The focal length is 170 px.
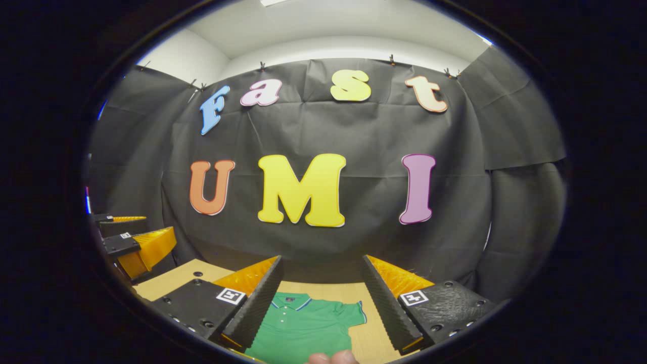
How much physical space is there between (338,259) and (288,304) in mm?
290

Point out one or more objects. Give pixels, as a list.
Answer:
- table (176, 278)

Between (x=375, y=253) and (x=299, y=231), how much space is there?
0.322m

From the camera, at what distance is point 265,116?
65.0 cm

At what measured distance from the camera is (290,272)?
587 millimetres

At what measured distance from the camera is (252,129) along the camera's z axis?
648 mm

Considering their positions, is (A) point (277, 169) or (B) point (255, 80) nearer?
(A) point (277, 169)

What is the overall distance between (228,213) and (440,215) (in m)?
0.921

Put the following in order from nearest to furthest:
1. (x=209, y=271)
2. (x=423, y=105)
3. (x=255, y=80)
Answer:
(x=209, y=271) < (x=423, y=105) < (x=255, y=80)

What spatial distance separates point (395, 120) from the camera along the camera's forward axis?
2.044 ft

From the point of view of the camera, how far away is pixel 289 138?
2.089 ft

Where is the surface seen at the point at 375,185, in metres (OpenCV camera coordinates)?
(0.195, -0.004, 0.590)

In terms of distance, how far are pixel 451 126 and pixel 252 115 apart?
3.261ft

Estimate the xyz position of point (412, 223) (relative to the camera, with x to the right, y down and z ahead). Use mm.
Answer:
(354, 167, 564)

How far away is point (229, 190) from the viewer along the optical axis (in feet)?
2.023

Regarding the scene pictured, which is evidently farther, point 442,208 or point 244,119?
point 244,119

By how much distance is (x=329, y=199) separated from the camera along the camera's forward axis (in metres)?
0.597

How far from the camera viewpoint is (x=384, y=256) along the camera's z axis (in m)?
0.582
